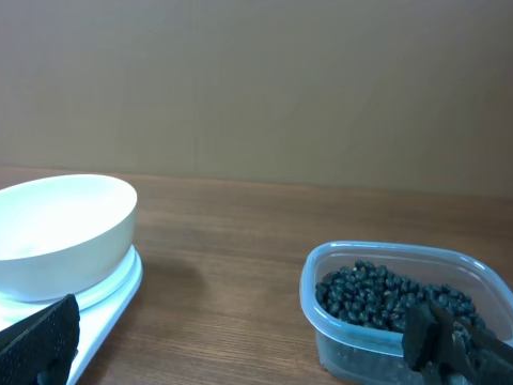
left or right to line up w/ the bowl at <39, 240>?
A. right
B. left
B. left
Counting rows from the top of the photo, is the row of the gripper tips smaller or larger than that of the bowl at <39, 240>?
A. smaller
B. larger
B. larger
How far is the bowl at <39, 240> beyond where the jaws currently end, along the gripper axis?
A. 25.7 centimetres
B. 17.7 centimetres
A. 25.7 centimetres
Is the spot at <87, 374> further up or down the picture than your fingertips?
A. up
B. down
B. down
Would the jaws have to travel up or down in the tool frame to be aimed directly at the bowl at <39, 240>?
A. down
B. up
A. down
